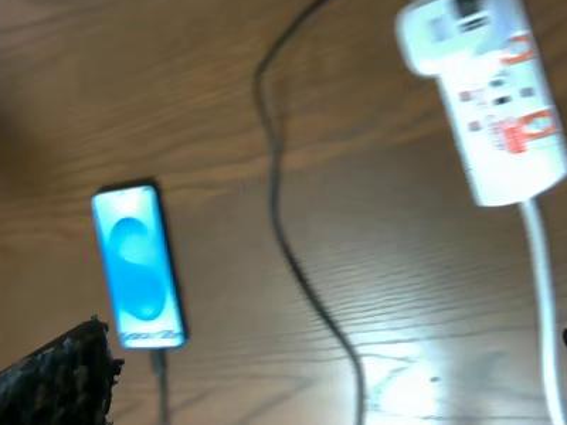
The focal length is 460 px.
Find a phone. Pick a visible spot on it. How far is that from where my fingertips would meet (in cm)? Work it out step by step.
Where the fingertips would meet: pixel (323, 345), depth: about 9.5 cm
Phone: pixel (132, 228), depth: about 43.2 cm
Forward = object depth - fingertip depth = 43.2 - 9.5 = 33.7 cm
Right of the fingertips: about -18.0 cm
Down from the fingertips: about 1.5 cm
Straight-line distance = sqrt(forward^2 + right^2 + down^2) = sqrt(33.7^2 + (-18.0)^2 + 1.5^2) = 38.2 cm
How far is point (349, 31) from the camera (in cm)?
36.5
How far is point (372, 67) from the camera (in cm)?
36.3
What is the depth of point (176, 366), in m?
0.442
